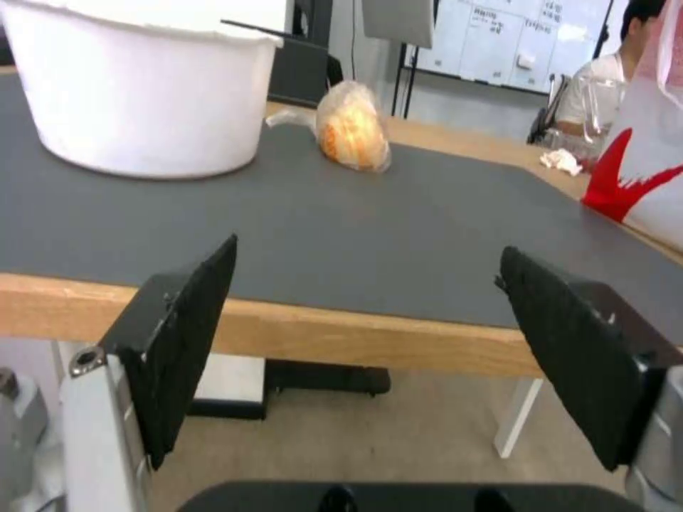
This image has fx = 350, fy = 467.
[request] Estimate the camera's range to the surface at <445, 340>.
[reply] Approximately 18.7 cm.
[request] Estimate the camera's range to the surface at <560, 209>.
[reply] Approximately 43.2 cm.
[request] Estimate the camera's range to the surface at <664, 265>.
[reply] Approximately 35.3 cm.
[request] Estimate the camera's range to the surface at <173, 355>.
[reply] Approximately 8.5 cm.
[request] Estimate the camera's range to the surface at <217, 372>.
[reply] Approximately 109.1 cm.
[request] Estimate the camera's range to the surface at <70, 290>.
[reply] Approximately 15.5 cm.
